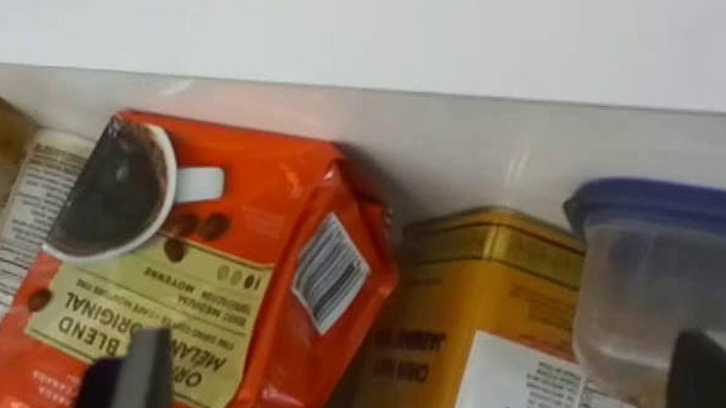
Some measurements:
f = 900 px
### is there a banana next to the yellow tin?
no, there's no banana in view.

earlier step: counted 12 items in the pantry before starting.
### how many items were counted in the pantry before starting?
12 items were counted.

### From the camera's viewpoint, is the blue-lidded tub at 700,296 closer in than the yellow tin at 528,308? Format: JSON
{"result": true}

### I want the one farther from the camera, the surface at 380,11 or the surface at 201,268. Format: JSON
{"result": "surface at 201,268"}

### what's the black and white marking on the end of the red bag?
a barcode

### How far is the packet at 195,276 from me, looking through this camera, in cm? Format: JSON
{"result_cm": 29.3}

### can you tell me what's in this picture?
a red coffee bag, a yellow tin and a clear tub with a blue lid are sitting close together against a pale surface, with dark gripper tips at the bottom edge.

